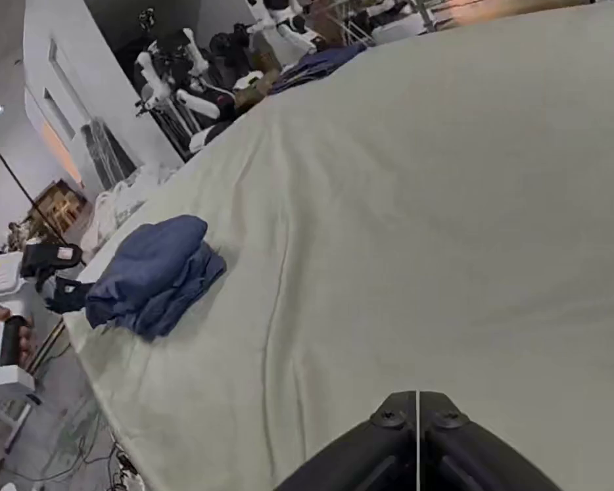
Estimate the real-world distance between the spot at pixel x=227, y=181 and the spot at pixel x=578, y=405.
(1) 63.6 cm
(2) 134.0 cm
(3) 30.2 cm

1

What is the distance between the camera and the spot at pixel x=227, y=181?
(1) 97.0 cm
(2) 139.0 cm
(3) 67.6 cm
(4) 47.2 cm

3

is the spot at pixel x=572, y=257 more distant from the lens than the spot at pixel x=278, y=62
(1) Yes
(2) No

2

Please tell me the depth of the spot at pixel x=302, y=309 as seen from the camera.
(1) 30.9 cm
(2) 18.9 cm

1

What's the camera's distance to the spot at pixel x=601, y=344?
(1) 8.6 cm
(2) 14.7 cm

2

Using depth, how far is the spot at pixel x=278, y=62 from the spot at pixel x=572, y=257?
(1) 1655.9 cm
(2) 513.5 cm
(3) 922.2 cm
(4) 286.0 cm

2

